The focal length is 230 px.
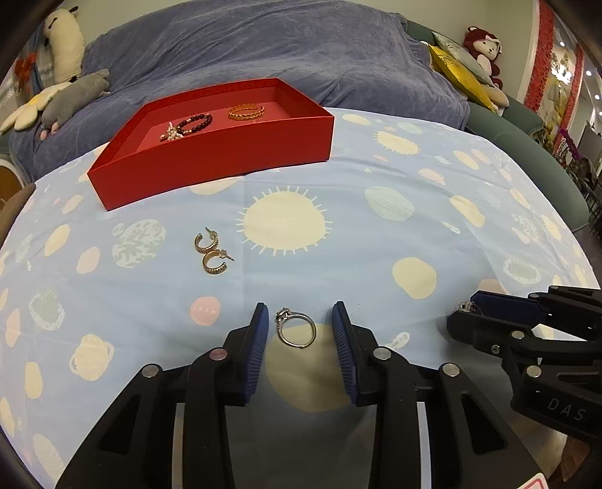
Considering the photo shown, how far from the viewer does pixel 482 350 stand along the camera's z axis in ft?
0.277

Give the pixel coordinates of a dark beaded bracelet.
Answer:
[196,123]

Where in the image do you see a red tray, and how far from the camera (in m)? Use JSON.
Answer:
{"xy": [211, 162], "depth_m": 0.184}

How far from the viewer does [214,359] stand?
7.3 centimetres

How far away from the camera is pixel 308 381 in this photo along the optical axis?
0.103 meters

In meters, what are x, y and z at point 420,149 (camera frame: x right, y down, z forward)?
(0.172, -0.151, 0.285)

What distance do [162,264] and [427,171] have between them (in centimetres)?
28.9

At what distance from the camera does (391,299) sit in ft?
0.444

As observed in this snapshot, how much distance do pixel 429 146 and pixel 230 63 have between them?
91.0cm

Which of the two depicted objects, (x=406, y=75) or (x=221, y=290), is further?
(x=406, y=75)

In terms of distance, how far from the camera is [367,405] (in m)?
0.064

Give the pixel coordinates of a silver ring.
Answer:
(296, 327)

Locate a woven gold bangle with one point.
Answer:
(247, 112)

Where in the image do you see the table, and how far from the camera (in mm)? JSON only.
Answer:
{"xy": [376, 241], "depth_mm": 165}

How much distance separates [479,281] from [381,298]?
95 millimetres

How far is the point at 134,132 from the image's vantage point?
0.237 m

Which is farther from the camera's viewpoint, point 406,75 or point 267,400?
point 406,75

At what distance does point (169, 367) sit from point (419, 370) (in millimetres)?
120

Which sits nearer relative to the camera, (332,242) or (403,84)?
(332,242)

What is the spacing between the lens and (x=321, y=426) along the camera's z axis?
88 millimetres

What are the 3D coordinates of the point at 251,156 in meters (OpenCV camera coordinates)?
(-0.046, -0.086, 0.194)

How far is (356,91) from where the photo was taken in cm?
67.9
